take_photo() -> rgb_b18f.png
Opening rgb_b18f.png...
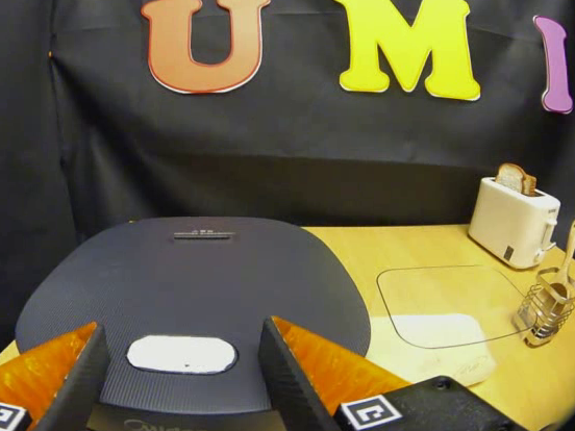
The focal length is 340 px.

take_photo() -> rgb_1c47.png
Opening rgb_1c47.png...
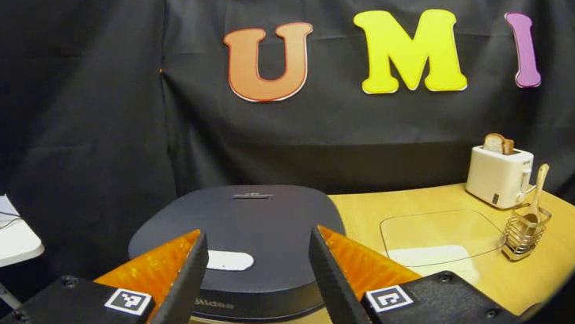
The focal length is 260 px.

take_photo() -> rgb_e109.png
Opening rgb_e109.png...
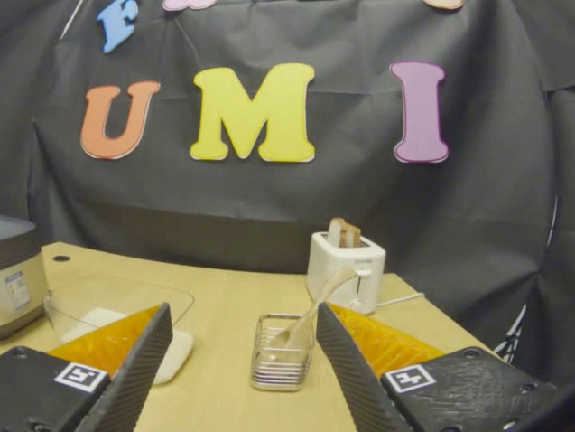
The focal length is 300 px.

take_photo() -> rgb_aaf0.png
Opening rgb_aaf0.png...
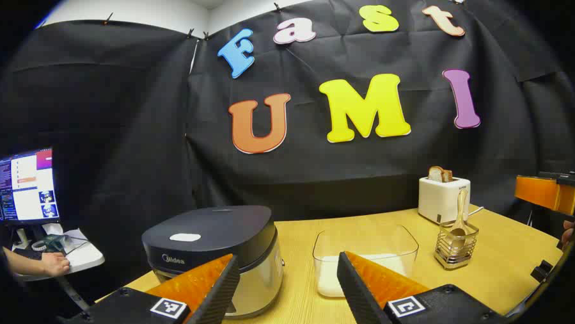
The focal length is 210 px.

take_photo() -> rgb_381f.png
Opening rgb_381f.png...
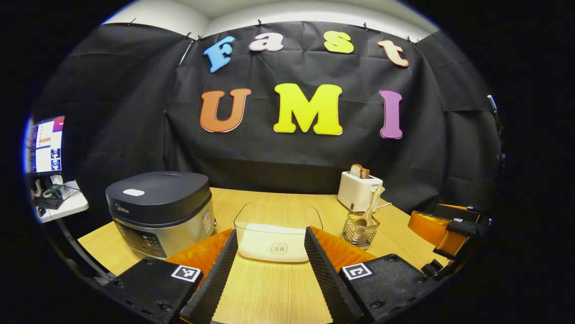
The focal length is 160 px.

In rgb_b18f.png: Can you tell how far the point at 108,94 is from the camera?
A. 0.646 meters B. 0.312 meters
A. 0.646 meters
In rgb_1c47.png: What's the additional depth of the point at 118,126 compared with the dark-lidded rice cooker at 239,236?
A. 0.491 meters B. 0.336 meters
A. 0.491 meters
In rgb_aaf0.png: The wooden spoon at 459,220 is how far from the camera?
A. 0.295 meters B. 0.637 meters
A. 0.295 meters
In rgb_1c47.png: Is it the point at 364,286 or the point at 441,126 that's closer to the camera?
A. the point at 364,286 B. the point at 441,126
A. the point at 364,286
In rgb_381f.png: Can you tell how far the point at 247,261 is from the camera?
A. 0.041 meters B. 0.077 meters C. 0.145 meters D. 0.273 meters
D. 0.273 meters
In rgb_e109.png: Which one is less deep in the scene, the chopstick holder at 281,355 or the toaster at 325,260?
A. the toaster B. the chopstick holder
B. the chopstick holder
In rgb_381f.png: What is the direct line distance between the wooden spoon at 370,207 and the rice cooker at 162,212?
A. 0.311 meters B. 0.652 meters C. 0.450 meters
C. 0.450 meters
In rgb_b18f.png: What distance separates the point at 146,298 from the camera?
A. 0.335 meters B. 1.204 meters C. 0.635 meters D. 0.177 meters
D. 0.177 meters
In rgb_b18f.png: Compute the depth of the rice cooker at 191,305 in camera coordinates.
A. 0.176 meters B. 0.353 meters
A. 0.176 meters
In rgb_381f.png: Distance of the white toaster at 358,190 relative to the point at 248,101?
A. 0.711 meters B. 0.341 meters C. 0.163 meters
A. 0.711 meters
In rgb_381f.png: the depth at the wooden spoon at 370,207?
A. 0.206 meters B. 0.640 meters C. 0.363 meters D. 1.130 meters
C. 0.363 meters
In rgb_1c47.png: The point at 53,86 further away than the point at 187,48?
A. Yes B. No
B. No
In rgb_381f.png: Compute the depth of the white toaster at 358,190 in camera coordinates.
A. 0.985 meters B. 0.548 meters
B. 0.548 meters
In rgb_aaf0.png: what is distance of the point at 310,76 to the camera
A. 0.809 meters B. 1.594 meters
A. 0.809 meters
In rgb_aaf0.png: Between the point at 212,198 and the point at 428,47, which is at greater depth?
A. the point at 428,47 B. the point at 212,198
B. the point at 212,198
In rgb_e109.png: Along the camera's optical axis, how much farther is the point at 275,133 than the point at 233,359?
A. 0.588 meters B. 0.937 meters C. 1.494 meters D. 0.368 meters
D. 0.368 meters
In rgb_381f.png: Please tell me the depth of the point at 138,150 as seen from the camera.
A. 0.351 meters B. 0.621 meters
B. 0.621 meters
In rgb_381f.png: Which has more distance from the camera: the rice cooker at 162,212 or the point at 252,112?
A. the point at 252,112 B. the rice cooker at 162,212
A. the point at 252,112
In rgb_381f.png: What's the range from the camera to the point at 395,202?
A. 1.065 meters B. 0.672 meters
B. 0.672 meters
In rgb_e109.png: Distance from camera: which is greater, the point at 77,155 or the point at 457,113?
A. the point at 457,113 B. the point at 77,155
B. the point at 77,155
